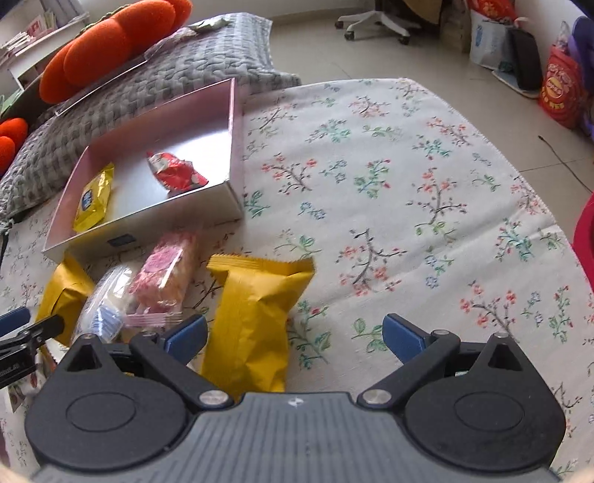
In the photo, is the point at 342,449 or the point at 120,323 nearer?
the point at 342,449

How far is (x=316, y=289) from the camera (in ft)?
0.65

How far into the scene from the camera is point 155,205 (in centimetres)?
20.4

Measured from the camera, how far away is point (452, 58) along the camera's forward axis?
105.7cm

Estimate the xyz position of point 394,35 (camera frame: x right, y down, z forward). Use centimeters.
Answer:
(62.5, -136.4, 125.4)

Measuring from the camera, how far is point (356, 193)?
0.24 metres

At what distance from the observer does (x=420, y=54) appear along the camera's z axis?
3.573 ft

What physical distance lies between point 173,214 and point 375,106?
273mm

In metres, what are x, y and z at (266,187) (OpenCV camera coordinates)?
(-0.026, -0.062, 0.256)

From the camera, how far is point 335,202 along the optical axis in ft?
0.77

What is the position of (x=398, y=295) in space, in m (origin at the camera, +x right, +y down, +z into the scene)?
(0.074, 0.031, 0.186)

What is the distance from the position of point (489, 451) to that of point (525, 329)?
7.30 inches

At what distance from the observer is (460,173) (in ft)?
0.77

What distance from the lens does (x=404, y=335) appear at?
105 mm

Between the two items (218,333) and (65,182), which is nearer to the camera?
(218,333)

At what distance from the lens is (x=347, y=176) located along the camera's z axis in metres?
0.25

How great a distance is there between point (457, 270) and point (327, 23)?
2185mm

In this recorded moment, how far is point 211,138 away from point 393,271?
25.9 centimetres

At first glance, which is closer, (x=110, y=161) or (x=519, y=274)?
(x=519, y=274)

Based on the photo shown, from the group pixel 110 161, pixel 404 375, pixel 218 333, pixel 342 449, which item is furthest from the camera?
pixel 110 161

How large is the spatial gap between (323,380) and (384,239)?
11.5 centimetres

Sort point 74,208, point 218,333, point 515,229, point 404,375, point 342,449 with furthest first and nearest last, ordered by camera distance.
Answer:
point 74,208
point 515,229
point 218,333
point 404,375
point 342,449

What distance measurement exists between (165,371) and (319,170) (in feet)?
0.76
